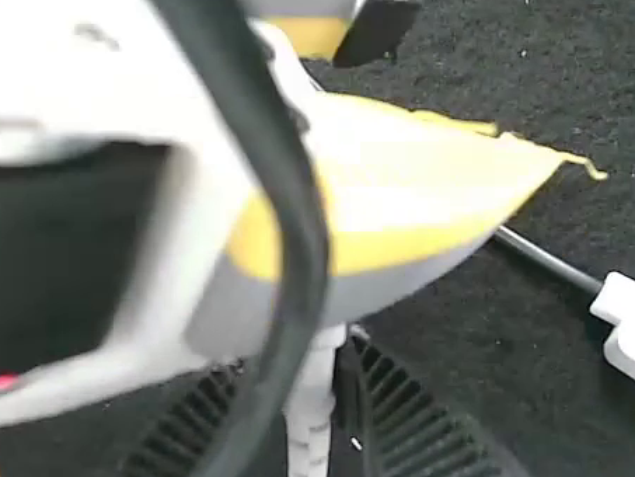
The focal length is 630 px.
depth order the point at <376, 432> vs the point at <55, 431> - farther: the point at <55, 431>
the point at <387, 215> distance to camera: 7cm
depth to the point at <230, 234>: 6cm
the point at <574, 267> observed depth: 16cm
